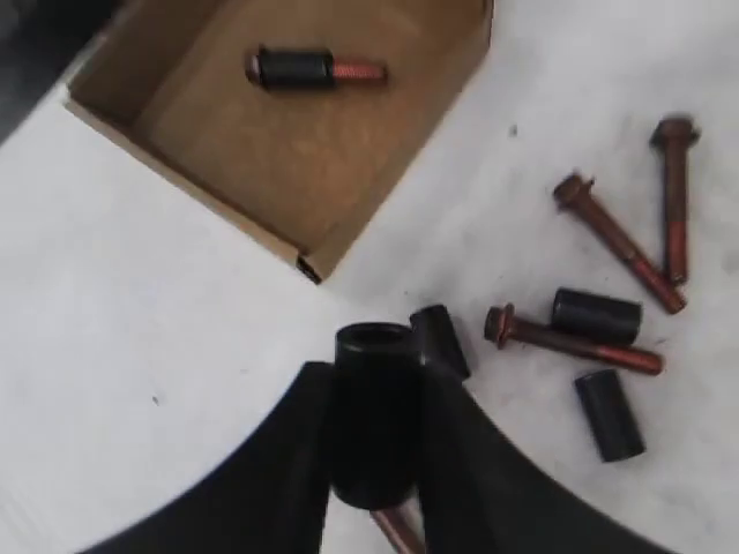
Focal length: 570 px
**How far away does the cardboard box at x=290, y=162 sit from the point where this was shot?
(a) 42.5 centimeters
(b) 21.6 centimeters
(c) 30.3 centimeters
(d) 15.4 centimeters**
(c) 30.3 centimeters

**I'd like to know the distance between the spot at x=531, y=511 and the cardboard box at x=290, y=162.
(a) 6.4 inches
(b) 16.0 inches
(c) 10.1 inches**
(c) 10.1 inches

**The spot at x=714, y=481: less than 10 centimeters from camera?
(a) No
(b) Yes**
(a) No

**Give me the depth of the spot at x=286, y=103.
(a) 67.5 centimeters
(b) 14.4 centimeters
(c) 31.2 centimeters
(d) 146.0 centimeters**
(c) 31.2 centimeters

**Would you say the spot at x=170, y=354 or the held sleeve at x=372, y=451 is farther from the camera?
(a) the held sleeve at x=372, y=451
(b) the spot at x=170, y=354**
(b) the spot at x=170, y=354

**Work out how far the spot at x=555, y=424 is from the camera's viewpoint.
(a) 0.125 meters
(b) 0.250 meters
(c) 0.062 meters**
(b) 0.250 meters

